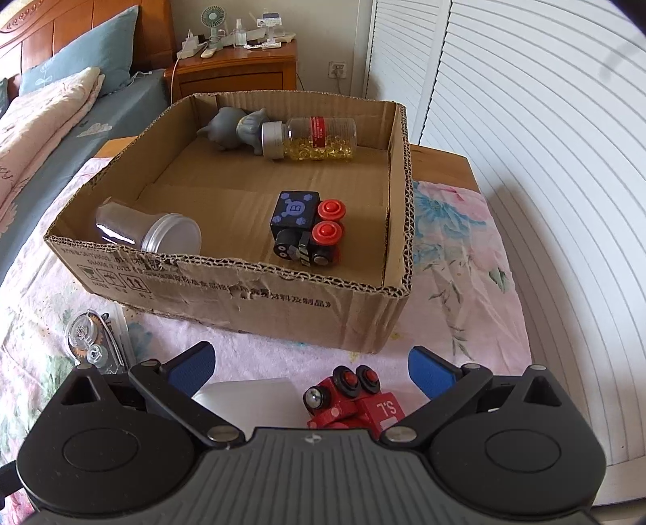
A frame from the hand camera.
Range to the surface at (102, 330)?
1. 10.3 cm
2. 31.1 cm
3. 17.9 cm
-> 3
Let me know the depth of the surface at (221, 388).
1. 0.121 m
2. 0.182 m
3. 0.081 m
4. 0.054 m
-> 2
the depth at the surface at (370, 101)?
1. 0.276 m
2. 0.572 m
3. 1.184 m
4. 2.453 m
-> 1
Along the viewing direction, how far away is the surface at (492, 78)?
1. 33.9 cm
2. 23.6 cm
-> 1
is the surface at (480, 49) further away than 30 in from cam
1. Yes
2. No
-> 2
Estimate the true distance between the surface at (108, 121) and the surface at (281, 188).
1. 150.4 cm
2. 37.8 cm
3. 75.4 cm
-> 3
